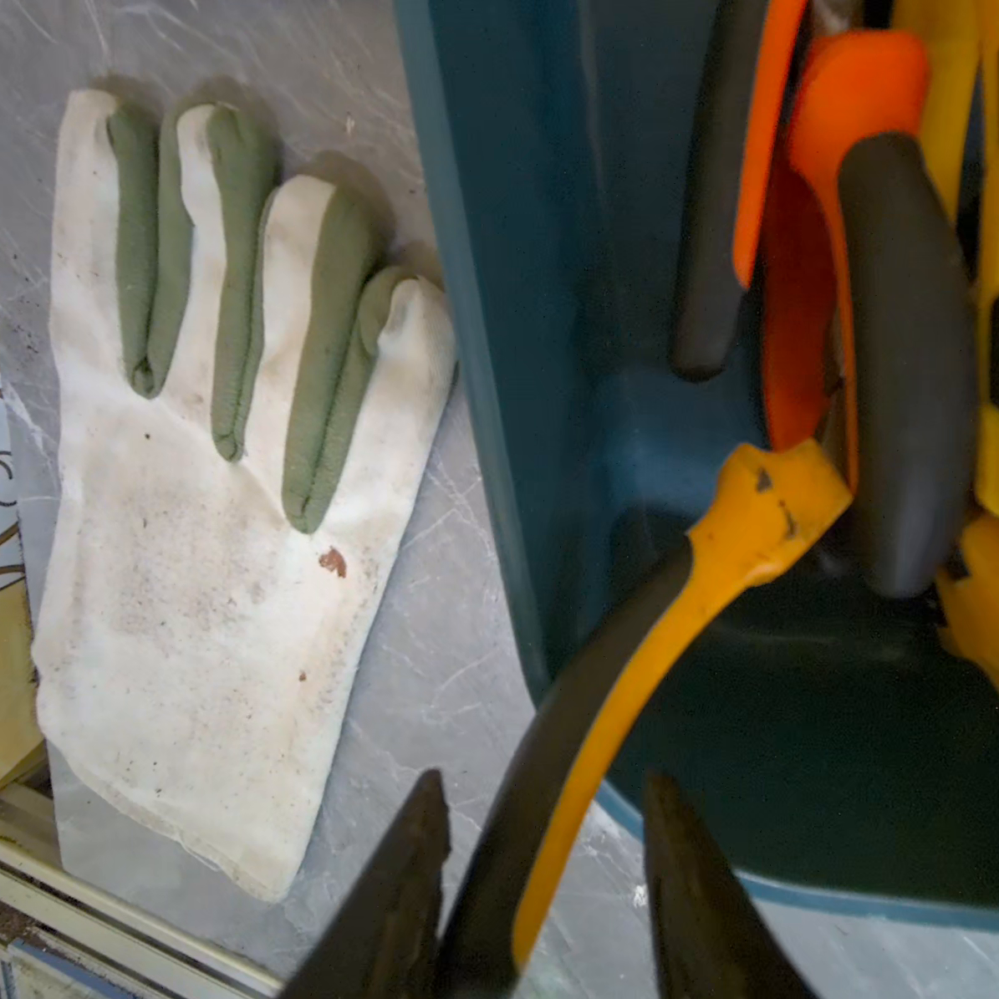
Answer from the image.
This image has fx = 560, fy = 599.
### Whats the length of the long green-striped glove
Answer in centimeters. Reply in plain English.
26.7 centimeters, roughly.

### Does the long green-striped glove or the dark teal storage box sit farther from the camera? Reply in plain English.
The more distant is the long green-striped glove.

